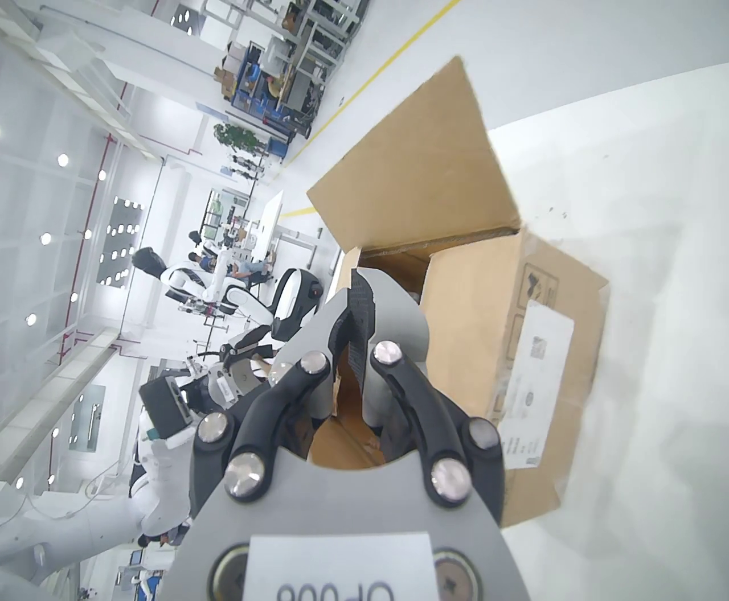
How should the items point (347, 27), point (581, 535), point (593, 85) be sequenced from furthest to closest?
1. point (347, 27)
2. point (593, 85)
3. point (581, 535)

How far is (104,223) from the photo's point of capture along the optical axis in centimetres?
587.8

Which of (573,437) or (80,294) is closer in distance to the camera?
(573,437)

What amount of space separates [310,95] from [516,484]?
20.511 ft

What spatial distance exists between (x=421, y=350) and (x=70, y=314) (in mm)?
8636

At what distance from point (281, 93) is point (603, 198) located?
5963 mm

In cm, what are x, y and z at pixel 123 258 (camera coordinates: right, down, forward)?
(-539.4, -72.3, 614.5)

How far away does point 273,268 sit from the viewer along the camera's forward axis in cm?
485.5

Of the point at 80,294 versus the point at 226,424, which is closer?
the point at 226,424

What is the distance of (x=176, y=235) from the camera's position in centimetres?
637.8

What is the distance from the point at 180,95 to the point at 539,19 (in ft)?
19.880

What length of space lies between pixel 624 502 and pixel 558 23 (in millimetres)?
1835

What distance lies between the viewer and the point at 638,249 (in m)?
0.260

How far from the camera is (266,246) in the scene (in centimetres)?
219.0

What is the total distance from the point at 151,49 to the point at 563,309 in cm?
714.4

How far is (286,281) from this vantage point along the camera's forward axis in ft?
8.364

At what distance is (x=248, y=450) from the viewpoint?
0.201ft

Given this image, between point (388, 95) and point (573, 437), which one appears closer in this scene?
point (573, 437)

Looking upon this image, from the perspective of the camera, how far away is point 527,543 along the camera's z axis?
260 mm

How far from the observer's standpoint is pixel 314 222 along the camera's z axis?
3323 millimetres

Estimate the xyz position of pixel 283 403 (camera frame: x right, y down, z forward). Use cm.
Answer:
(-1.9, 3.1, 7.3)

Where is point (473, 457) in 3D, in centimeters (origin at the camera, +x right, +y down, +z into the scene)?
(2.9, 4.1, 6.4)

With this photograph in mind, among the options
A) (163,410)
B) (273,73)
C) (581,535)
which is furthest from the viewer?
(273,73)
